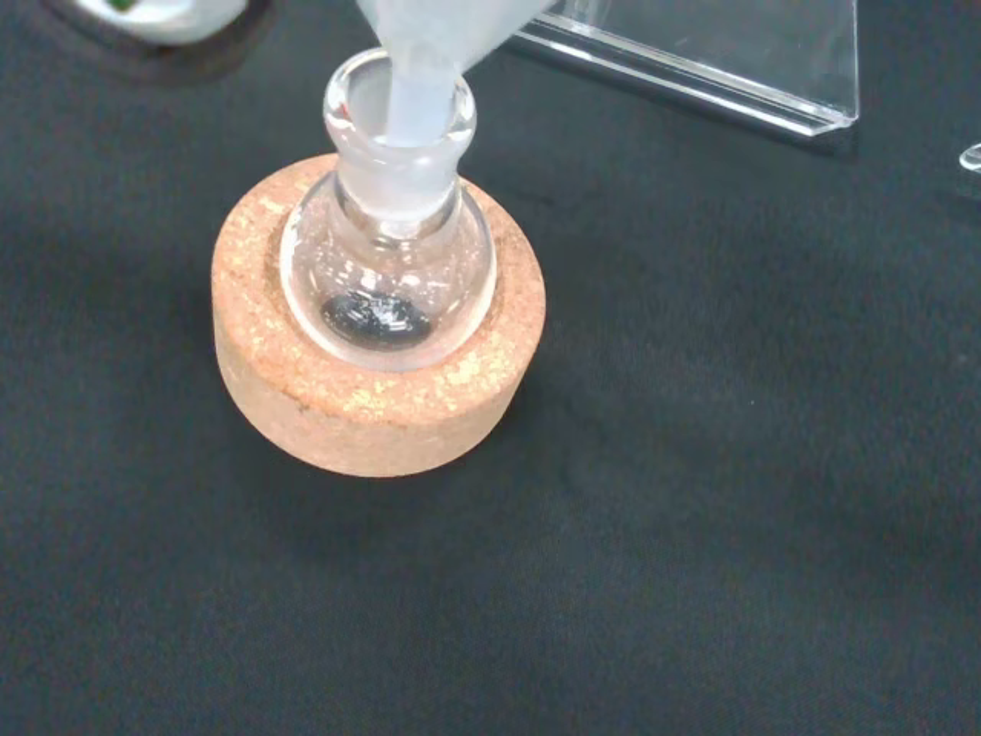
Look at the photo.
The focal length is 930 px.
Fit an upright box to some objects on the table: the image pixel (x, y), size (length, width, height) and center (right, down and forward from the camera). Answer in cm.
clear glass object: [388, 262], [4.7, 3.2, 8.6], [-2.2, -2.1, 20.5] cm

